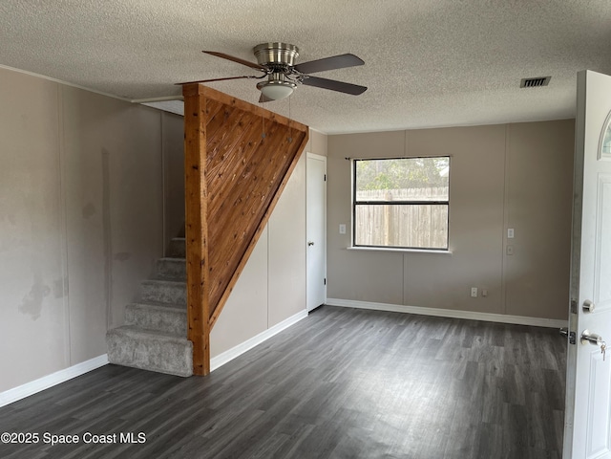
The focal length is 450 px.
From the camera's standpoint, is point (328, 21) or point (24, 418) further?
point (24, 418)

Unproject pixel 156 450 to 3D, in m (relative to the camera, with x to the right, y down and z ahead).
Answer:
(-0.91, 1.35, 2.73)

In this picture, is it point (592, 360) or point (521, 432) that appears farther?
point (521, 432)

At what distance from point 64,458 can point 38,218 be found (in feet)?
5.97

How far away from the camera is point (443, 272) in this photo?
5.92m

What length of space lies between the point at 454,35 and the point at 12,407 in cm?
393

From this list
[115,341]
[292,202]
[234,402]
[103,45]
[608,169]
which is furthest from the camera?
[292,202]

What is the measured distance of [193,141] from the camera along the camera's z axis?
3.76m

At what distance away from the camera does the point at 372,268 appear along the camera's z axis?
6.34 meters

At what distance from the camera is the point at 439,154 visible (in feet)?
19.3

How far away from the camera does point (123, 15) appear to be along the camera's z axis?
7.63 feet

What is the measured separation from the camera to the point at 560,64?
3.14 m

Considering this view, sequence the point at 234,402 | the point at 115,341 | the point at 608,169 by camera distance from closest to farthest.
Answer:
the point at 608,169 < the point at 234,402 < the point at 115,341

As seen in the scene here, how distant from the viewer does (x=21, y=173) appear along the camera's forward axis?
11.1ft

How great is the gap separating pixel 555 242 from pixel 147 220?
4696mm

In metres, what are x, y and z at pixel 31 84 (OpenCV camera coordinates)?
(-2.11, -1.12, 3.45)

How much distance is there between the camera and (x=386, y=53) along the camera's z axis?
291 centimetres

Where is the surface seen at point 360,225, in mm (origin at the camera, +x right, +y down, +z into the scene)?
(799, -63, 6492)

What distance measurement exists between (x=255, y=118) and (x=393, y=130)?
225cm

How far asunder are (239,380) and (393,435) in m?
1.48

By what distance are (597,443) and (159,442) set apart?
2502 mm

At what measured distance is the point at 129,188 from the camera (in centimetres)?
438

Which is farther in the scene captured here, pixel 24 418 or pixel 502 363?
pixel 502 363
